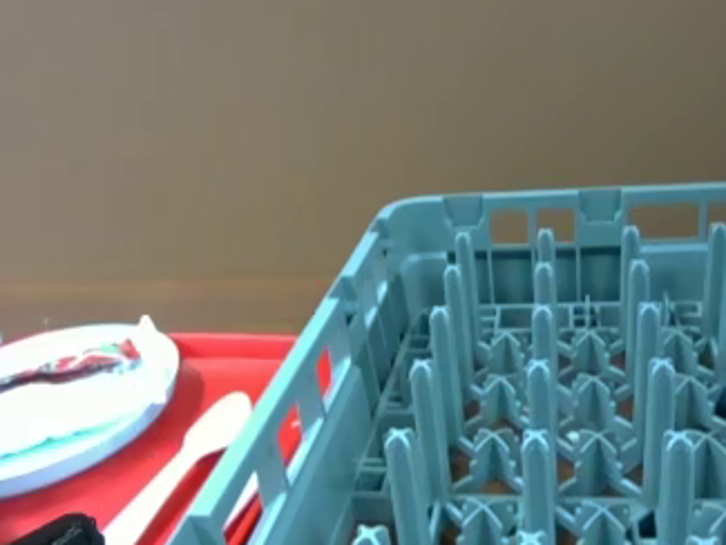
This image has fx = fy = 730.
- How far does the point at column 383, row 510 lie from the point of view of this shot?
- 36.1 cm
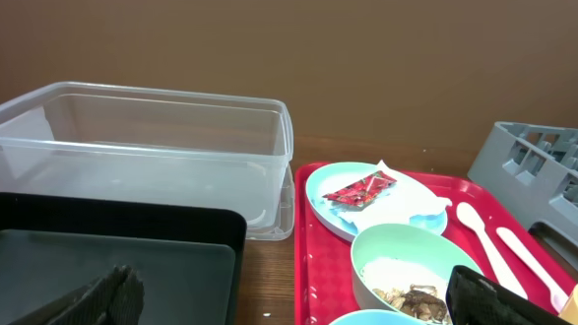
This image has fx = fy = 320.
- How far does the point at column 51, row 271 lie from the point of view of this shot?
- 28.7 cm
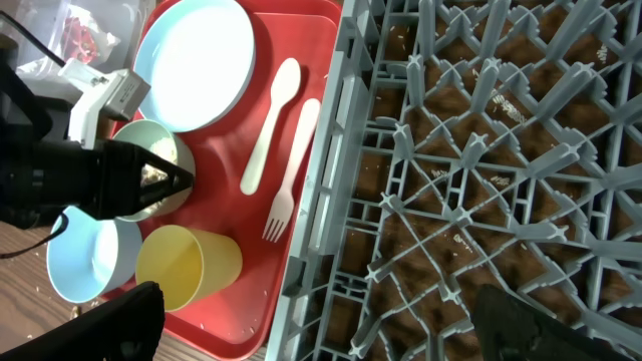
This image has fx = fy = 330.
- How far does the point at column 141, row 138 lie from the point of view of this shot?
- 39.8 cm
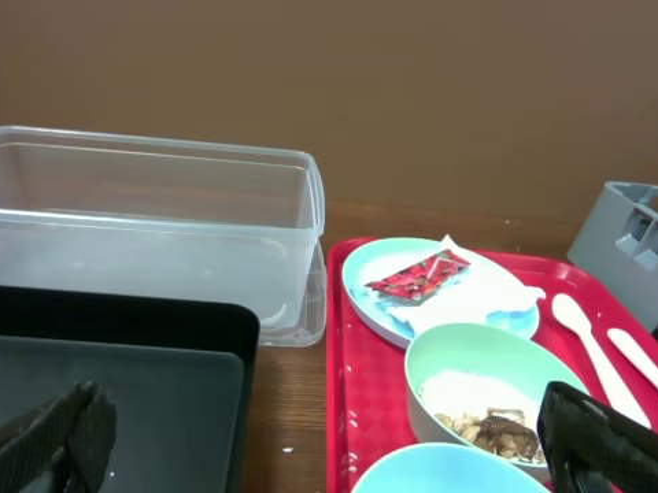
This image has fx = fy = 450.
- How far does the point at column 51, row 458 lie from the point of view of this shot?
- 7.5 cm
